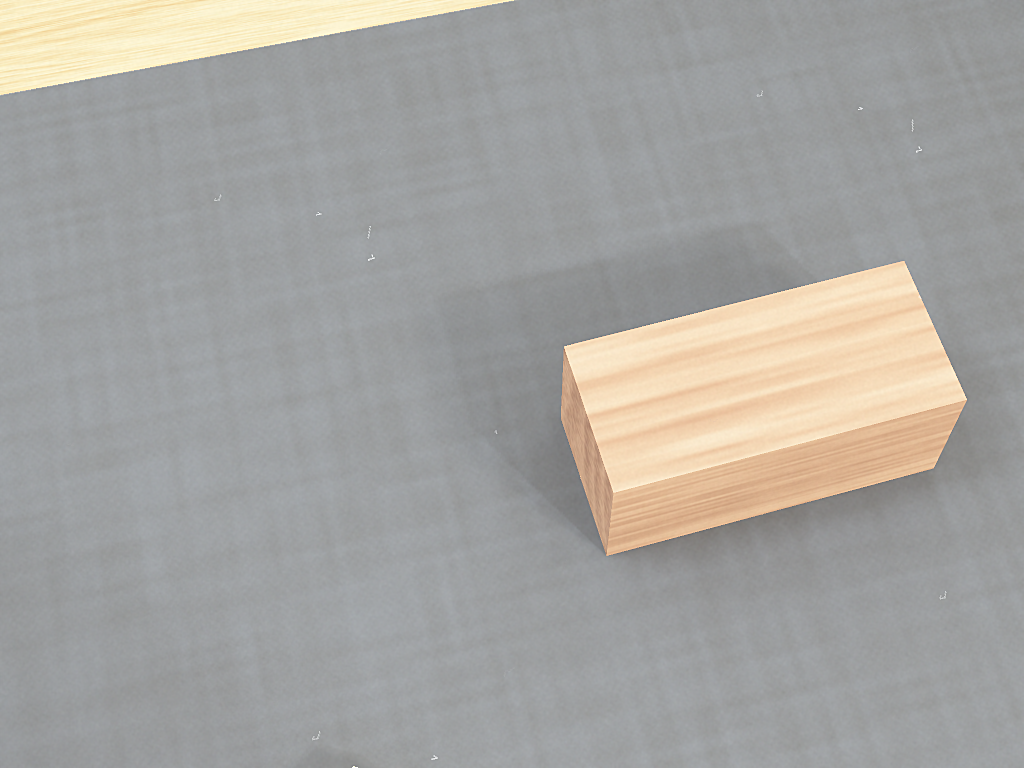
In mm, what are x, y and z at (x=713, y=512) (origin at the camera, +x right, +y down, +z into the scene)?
(49, 31, 430)

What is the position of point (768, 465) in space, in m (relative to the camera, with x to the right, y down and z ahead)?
(0.060, 0.019, 0.413)

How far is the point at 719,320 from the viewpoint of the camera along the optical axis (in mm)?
422

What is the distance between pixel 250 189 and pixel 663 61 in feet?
0.403

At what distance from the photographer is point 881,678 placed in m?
0.420

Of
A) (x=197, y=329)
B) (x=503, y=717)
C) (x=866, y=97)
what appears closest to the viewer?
(x=503, y=717)

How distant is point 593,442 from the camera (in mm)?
411

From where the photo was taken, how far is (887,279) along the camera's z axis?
16.82 inches

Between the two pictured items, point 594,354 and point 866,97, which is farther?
point 866,97

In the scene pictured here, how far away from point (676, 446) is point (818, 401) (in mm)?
35

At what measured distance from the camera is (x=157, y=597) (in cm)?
43.1

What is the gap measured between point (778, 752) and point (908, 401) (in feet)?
0.286

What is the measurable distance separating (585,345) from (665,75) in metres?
0.118

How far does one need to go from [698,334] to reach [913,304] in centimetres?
5.2

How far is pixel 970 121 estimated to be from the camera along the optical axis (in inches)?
19.49

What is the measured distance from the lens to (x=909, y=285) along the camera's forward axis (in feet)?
1.399

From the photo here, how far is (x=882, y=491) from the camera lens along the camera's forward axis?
44.3 centimetres

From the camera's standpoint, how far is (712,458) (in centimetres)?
40.5

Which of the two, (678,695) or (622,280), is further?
(622,280)

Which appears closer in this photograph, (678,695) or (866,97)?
(678,695)

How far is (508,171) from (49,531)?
156mm

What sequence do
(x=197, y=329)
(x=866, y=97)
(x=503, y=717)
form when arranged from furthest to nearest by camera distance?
(x=866, y=97) → (x=197, y=329) → (x=503, y=717)

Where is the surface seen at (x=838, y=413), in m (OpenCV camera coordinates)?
(0.076, 0.007, 0.410)
